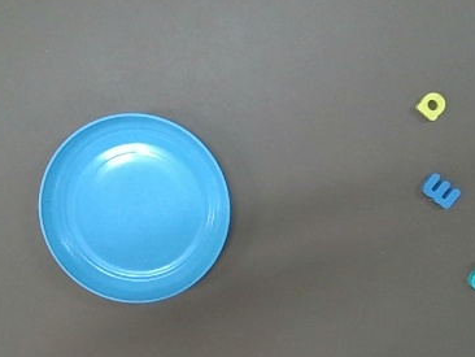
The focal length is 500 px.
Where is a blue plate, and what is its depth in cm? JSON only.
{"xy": [135, 208], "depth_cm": 53.5}
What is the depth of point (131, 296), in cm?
53.5
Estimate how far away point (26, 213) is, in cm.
54.7
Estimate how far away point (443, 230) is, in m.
0.54
